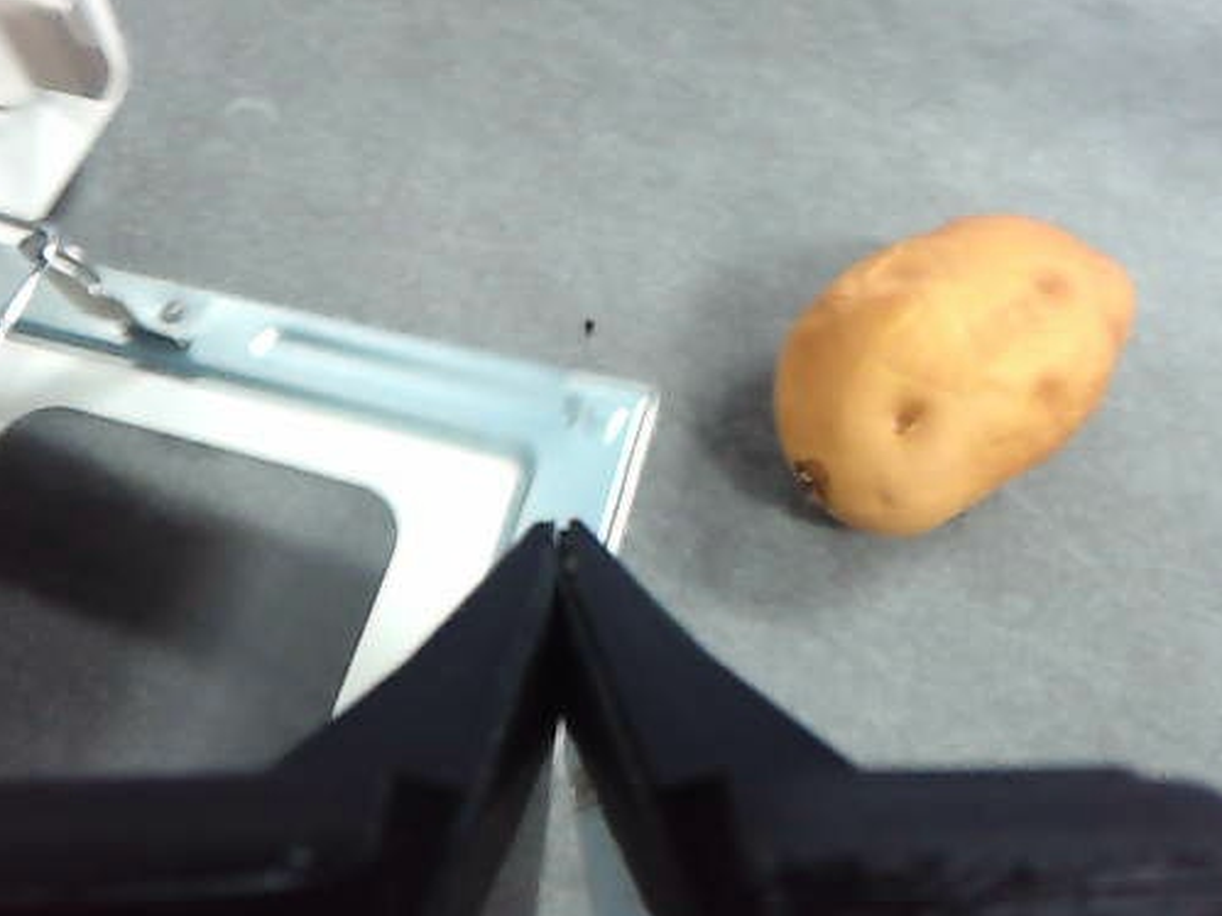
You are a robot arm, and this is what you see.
- narrower than 4cm, the potato at <956, 373>? Return a boolean.
- False
- wondering how long the potato at <956, 373> is
(in centimetres)
- Roughly 9.2cm at its longest.
- Depth of the knobs at <37, 37> from the viewer, in centimetres?
- It's about 23.7cm away.
